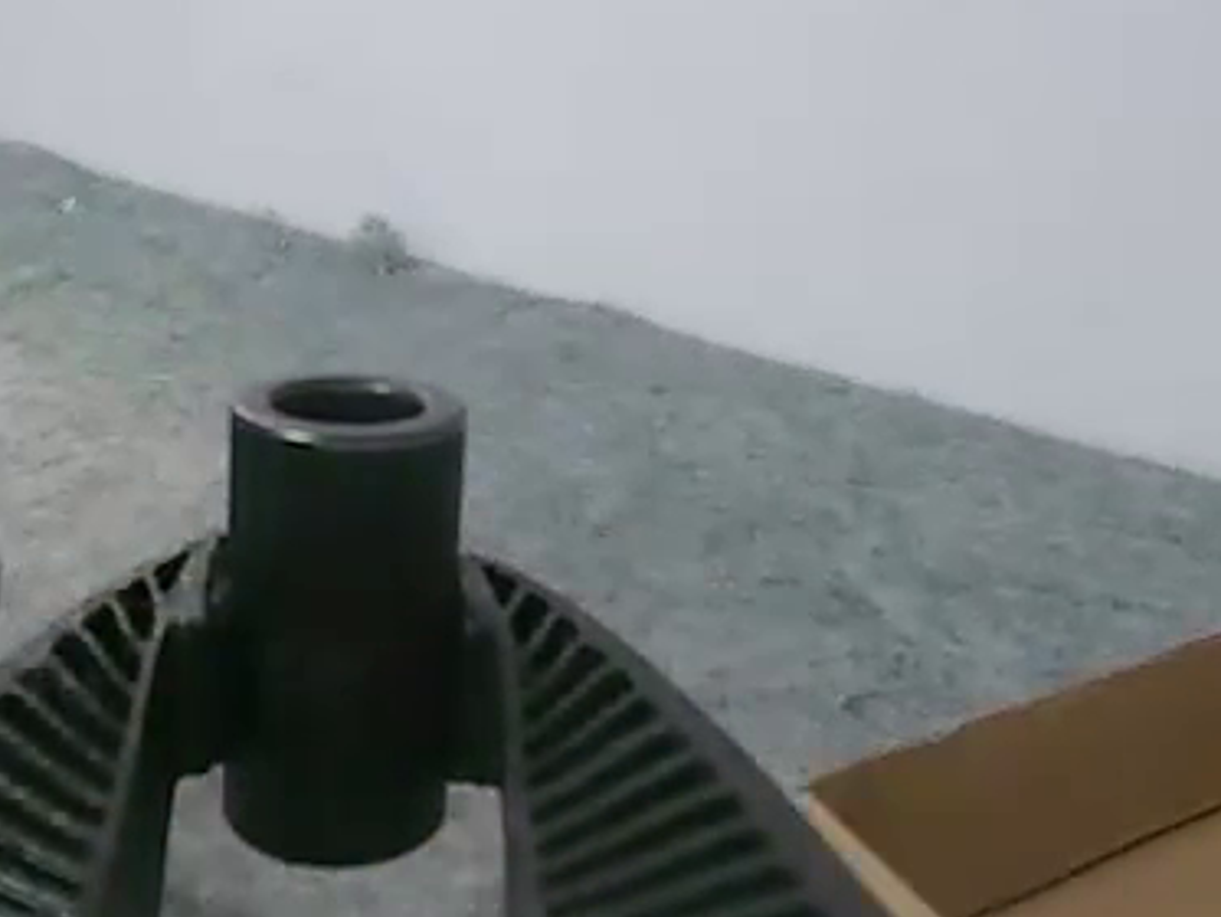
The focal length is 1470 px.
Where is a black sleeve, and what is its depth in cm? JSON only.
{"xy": [348, 571], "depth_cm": 11.4}
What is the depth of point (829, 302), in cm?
51.1
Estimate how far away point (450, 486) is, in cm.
11.7
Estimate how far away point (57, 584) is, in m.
0.362
